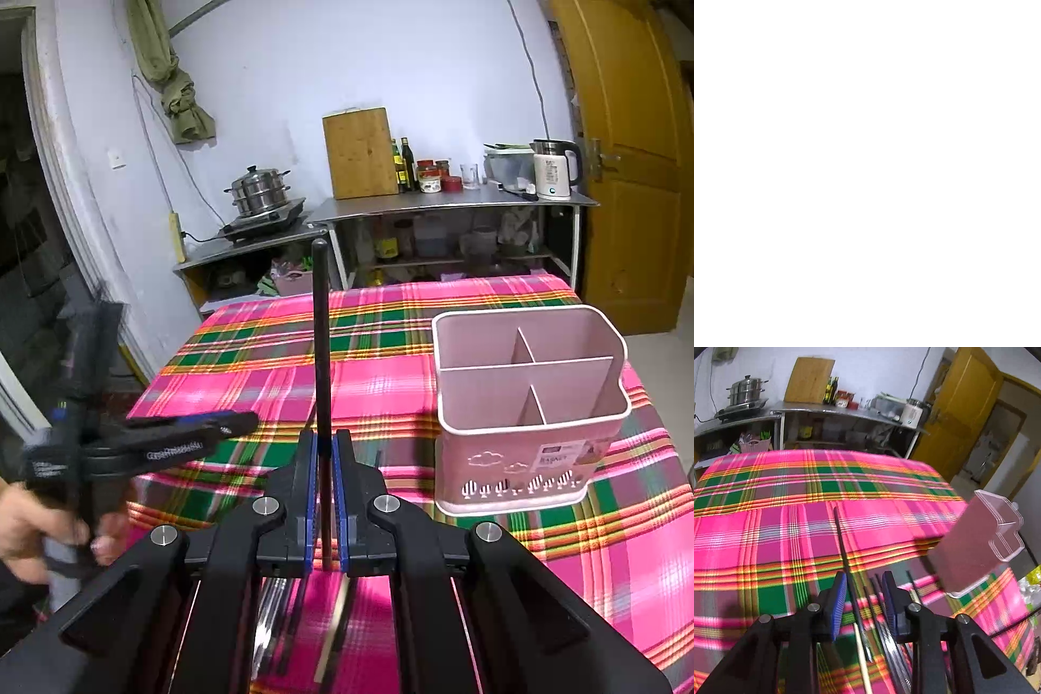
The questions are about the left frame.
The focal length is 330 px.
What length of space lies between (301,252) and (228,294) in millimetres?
446

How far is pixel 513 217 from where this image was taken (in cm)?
133.1

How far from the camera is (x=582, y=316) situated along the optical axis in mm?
226

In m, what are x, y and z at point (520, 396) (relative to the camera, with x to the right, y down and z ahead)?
(0.133, 0.036, 0.226)

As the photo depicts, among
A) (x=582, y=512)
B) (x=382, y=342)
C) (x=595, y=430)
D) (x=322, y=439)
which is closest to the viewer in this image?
(x=322, y=439)

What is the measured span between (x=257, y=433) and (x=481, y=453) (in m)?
0.270

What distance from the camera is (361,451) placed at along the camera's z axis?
0.330 meters

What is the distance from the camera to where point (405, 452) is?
12.40 inches

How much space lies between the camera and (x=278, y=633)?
0.181m

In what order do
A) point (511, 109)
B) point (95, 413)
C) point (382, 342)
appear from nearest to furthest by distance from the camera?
point (95, 413), point (382, 342), point (511, 109)

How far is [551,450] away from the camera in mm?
189

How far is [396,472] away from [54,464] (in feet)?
0.917

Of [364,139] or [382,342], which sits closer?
[382,342]

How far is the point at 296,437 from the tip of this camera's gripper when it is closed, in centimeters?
24.8

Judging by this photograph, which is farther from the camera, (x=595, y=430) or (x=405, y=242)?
(x=405, y=242)

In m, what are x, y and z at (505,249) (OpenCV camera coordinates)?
(0.770, -0.473, 1.406)

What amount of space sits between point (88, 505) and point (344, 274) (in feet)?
4.222

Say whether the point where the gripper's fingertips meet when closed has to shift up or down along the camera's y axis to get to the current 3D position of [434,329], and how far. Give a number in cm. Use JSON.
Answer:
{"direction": "up", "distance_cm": 5.4}

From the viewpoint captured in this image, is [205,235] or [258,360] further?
[205,235]

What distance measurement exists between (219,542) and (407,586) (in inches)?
1.67

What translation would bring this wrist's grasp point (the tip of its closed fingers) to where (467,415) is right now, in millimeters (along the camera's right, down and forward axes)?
(104, 12, 114)

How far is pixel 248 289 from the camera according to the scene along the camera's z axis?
58.58 inches

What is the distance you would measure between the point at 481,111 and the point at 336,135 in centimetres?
72.6

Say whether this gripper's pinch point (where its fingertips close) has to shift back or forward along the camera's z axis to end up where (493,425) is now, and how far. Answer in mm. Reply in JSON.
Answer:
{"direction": "forward", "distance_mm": 118}

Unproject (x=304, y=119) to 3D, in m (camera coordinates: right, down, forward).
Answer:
(-0.189, -1.138, 1.348)

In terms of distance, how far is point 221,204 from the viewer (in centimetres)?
164.0

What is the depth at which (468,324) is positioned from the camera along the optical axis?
25.3 cm
